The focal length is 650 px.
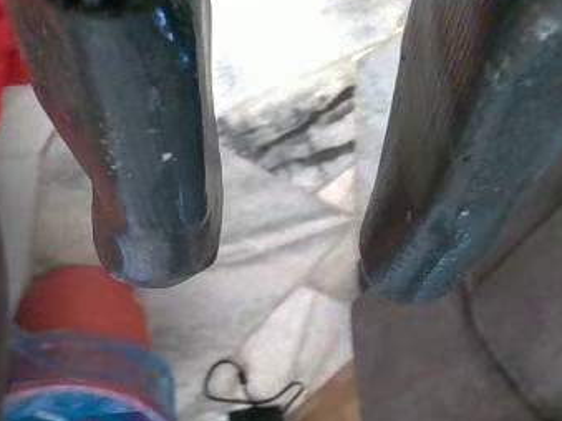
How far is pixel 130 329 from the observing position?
88.4cm

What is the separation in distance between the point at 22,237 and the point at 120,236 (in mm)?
883

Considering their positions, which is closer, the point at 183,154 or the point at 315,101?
the point at 183,154

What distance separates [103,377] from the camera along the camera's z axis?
747 millimetres

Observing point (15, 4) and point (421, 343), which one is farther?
point (421, 343)

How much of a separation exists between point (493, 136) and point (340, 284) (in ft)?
3.219

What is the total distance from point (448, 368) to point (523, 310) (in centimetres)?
12.0

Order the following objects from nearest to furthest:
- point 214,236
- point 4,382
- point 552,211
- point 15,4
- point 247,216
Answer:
point 15,4 → point 214,236 → point 4,382 → point 552,211 → point 247,216

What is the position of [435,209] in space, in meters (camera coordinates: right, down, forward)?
(0.017, 0.000, 0.076)

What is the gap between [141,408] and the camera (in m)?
0.756

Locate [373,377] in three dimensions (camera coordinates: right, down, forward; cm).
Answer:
(11.9, 21.6, 83.4)

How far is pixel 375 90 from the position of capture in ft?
2.790

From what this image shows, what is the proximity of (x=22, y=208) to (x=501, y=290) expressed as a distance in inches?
24.14

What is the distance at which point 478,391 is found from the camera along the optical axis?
70.2 cm

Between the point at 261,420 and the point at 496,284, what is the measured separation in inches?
23.86

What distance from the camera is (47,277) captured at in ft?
3.013

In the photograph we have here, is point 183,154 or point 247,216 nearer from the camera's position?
point 183,154

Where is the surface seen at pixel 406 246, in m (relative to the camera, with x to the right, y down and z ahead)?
(0.016, 0.005, 0.086)

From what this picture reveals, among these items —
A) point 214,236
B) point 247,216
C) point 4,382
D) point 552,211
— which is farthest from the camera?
point 247,216

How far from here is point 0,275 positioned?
0.655 meters

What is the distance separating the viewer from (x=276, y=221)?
945 millimetres

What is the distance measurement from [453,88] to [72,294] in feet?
2.901

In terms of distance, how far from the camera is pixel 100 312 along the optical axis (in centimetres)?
86.8
